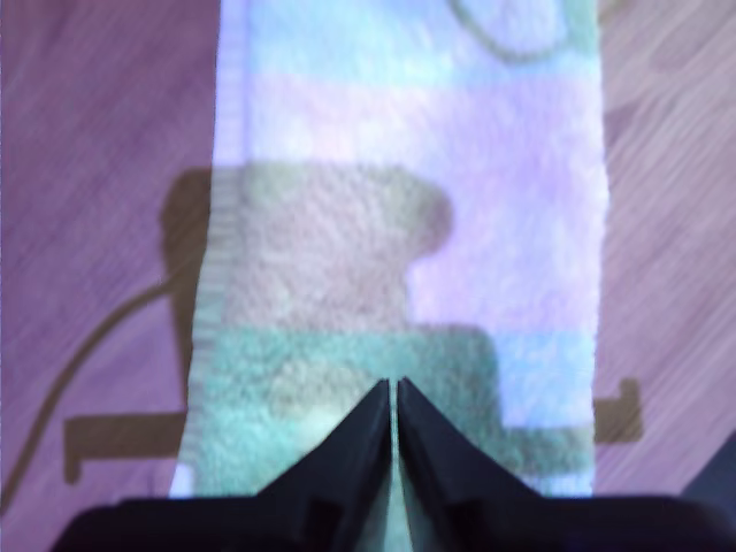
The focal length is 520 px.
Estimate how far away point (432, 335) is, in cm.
15.3
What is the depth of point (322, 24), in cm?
17.2
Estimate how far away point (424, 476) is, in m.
0.089
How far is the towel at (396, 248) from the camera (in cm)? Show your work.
Real size ~ 12.8 cm
Endpoints: (206, 248), (600, 248)
Size in pixels = 600 - 206 = 394 px
Depth = focal length * real size / size in pixels = 520 * 12.8 / 394 = 16.9 cm
